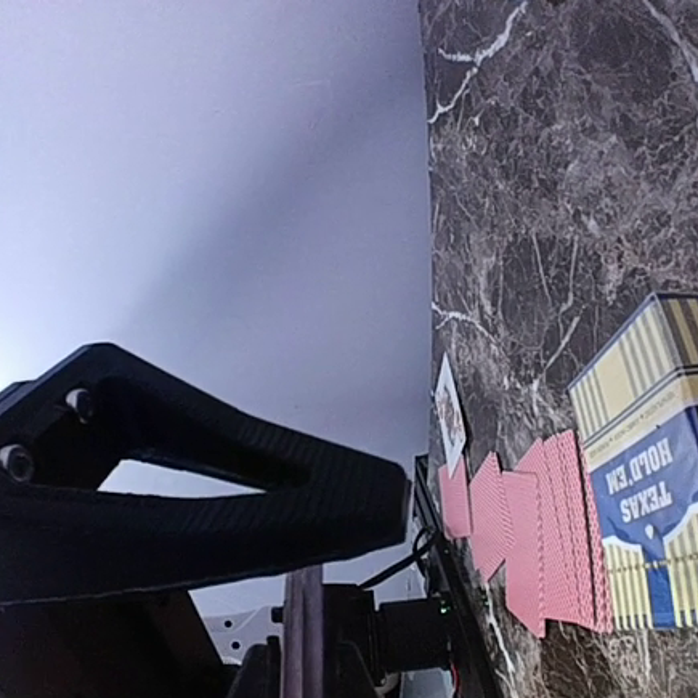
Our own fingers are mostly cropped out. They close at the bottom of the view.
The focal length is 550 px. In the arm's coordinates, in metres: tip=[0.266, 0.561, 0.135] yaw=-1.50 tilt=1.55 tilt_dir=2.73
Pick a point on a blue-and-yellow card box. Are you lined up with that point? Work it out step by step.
Blue-and-yellow card box: pixel (690, 552)
Where the gripper would land if lowered vertically: (302, 665)
Offset right in the picture ≈ -0.005 m (measured in the arm's xy plane; from this camera angle, the point appears right of the landing spot)
Offset up in the picture ≈ -0.022 m (measured in the arm's xy plane; from this camera angle, the point appears above the landing spot)
Picture right, in the arm's axes = (cos(yaw), sin(yaw)) = (cos(-1.50), sin(-1.50)) = (0.071, -0.997)
Picture up, in the arm's axes = (-sin(yaw), cos(yaw)) = (0.997, 0.071)
Move = offset right × picture right + offset up × picture up = -0.005 × (0.071, -0.997) + (-0.022) × (0.997, 0.071) = (-0.022, 0.003) m
Target = tip + move = (0.266, 0.561) + (-0.022, 0.003) = (0.244, 0.564) m
Distance to move = √((-0.022)² + 0.003²) = 0.022 m
Lined up (within 0.02 m)? 0.022 ≥ 0.02, so no
